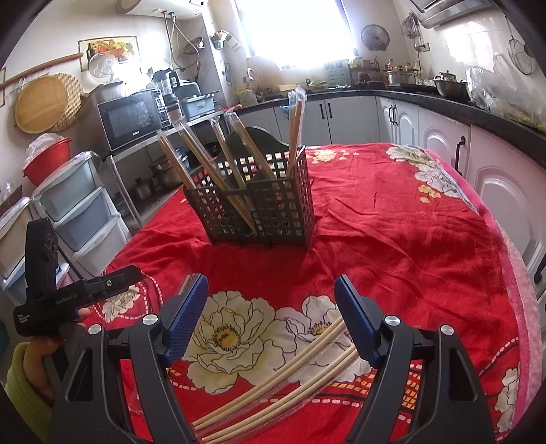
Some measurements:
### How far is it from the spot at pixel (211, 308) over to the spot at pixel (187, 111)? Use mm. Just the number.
1470

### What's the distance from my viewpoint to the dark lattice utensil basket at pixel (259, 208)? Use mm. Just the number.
274

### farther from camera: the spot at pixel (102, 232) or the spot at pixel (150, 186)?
spot at pixel (150, 186)

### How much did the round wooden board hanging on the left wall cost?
The photo doesn't show its price, so I can't tell.

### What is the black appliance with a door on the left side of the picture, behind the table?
It looks like a microwave or small oven.

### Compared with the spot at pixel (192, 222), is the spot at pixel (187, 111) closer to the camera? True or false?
false

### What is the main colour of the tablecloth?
Red

